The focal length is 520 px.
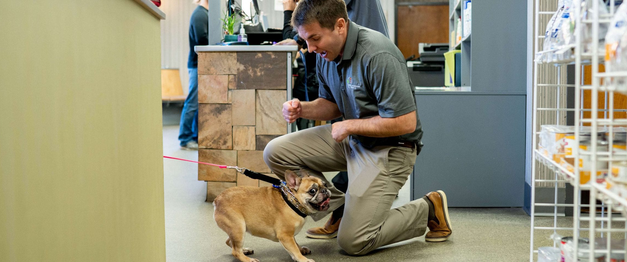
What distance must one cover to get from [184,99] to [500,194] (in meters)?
7.12

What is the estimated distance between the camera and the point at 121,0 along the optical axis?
3.90 ft

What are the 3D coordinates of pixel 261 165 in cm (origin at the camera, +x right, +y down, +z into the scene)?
(-28, 18, 282)

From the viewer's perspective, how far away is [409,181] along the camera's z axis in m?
3.79

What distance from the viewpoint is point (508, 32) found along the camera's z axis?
2.78 meters

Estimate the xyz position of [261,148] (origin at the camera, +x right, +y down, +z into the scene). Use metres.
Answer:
(-0.28, 0.09, 2.81)

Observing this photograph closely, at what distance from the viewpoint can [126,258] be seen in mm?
1232

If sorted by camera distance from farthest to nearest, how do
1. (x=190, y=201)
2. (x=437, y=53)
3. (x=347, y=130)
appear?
(x=437, y=53)
(x=190, y=201)
(x=347, y=130)

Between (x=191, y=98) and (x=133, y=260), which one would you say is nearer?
(x=133, y=260)

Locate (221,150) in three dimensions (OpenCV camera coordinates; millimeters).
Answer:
(-503, 106, 2834)

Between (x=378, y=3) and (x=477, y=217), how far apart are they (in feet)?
4.12

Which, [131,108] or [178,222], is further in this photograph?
[178,222]

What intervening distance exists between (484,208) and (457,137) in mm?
408

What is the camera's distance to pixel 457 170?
277cm

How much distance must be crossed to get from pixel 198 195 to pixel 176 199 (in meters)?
0.16

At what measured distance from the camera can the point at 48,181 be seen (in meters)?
0.83

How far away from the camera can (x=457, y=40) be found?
393cm

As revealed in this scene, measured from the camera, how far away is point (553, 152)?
1.27 metres

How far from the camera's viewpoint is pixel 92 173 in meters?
1.02

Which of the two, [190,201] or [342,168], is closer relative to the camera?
[342,168]

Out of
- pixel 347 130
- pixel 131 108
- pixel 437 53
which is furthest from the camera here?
pixel 437 53

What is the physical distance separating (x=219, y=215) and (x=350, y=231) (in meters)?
0.49

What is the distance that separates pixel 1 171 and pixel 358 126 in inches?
54.2
